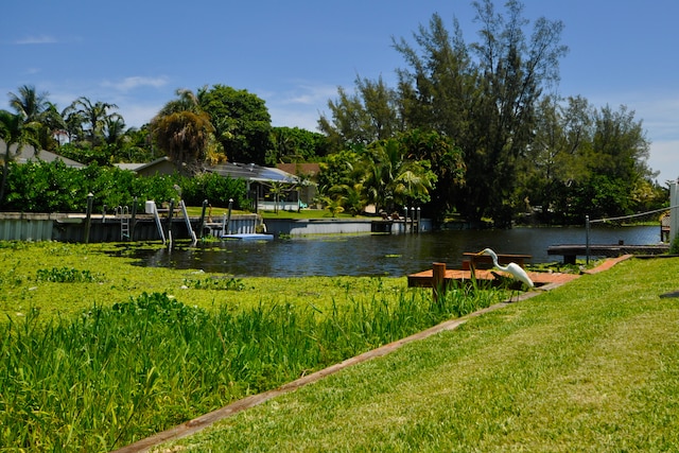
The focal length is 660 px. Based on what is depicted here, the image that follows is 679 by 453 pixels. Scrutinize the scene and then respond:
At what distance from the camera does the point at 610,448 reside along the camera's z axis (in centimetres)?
384

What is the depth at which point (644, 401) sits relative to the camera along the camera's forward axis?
4.46 m

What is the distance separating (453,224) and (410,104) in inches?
580

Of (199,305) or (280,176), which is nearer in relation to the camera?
(199,305)

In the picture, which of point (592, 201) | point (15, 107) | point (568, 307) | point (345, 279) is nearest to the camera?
point (568, 307)

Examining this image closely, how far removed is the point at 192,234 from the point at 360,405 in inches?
1182

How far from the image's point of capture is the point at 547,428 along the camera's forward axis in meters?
4.21

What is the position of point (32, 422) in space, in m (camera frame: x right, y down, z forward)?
(-2.28, 1.45, 4.89)

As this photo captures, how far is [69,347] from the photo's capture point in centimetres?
632

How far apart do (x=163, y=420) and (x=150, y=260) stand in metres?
20.7

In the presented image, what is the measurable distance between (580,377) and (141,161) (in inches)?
3020

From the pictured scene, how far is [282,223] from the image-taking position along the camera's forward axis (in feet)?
146

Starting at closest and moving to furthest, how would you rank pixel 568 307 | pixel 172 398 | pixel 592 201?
pixel 172 398 < pixel 568 307 < pixel 592 201

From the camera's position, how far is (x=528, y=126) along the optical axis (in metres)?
64.5

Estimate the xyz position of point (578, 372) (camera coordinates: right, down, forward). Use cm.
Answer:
(190, 117, 525)

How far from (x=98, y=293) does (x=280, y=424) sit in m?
9.54

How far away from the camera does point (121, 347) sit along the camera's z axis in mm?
6344

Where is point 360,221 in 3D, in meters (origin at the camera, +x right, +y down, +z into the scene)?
(1.58, -0.40, 50.28)

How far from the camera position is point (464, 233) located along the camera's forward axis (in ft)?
174

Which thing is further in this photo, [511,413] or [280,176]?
[280,176]

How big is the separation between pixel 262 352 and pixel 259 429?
2146mm

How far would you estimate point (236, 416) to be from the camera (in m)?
5.28
